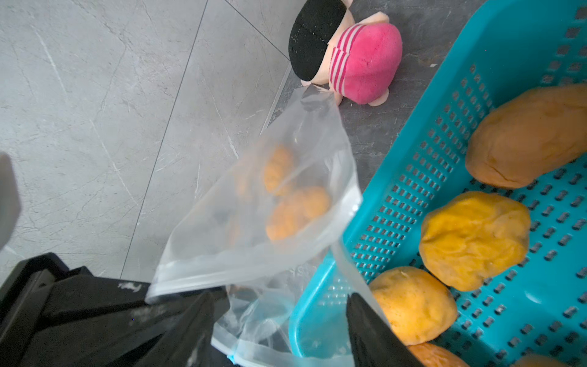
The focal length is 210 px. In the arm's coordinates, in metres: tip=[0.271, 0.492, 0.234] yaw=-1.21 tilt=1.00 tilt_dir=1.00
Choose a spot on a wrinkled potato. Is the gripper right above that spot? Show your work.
Wrinkled potato: pixel (474, 240)
Going straight down, the gripper lands at: (395, 271)
Offset right in the image ~ 0.068 m
Offset up in the image ~ 0.029 m
Image right, in the arm's axes = (cos(yaw), sin(yaw)) = (cos(-1.21), sin(-1.21)) = (0.353, -0.936)
Image up, in the arm's axes = (-sin(yaw), cos(yaw)) = (0.936, 0.353)
Move = offset right * image right + offset up * image up = 0.068 * (0.353, -0.936) + 0.029 * (0.936, 0.353) = (0.051, -0.053) m
Goal = tip + move = (0.271, 0.492) + (0.051, -0.053) = (0.322, 0.439) m
Length of the move = sqrt(0.051**2 + (-0.053)**2) = 0.074 m
Lined up (within 0.02 m)? 0.074 >= 0.02, so no
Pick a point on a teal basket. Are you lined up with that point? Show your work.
Teal basket: pixel (520, 45)
Going straight down, the gripper lands at: (395, 271)
Offset right in the image ~ 0.117 m
Offset up in the image ~ 0.158 m
Image right, in the arm's axes = (cos(yaw), sin(yaw)) = (cos(-1.21), sin(-1.21)) = (0.353, -0.936)
Image up, in the arm's axes = (-sin(yaw), cos(yaw)) = (0.936, 0.353)
Move = offset right * image right + offset up * image up = 0.117 * (0.353, -0.936) + 0.158 * (0.936, 0.353) = (0.189, -0.054) m
Goal = tip + move = (0.271, 0.492) + (0.189, -0.054) = (0.460, 0.438) m
Length of the move = sqrt(0.189**2 + (-0.054)**2) = 0.197 m
Lined up (within 0.02 m)? 0.197 >= 0.02, so no
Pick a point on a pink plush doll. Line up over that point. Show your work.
Pink plush doll: pixel (357, 51)
Going straight down, the gripper lands at: (395, 271)
Offset right in the image ~ -0.004 m
Offset up in the image ~ 0.250 m
Image right, in the arm's axes = (cos(yaw), sin(yaw)) = (cos(-1.21), sin(-1.21)) = (0.353, -0.936)
Image up, in the arm's axes = (-sin(yaw), cos(yaw)) = (0.936, 0.353)
Move = offset right * image right + offset up * image up = -0.004 * (0.353, -0.936) + 0.250 * (0.936, 0.353) = (0.233, 0.092) m
Goal = tip + move = (0.271, 0.492) + (0.233, 0.092) = (0.504, 0.584) m
Length of the move = sqrt(0.233**2 + 0.092**2) = 0.251 m
Lined up to begin with (within 0.02 m)? 0.251 >= 0.02, so no
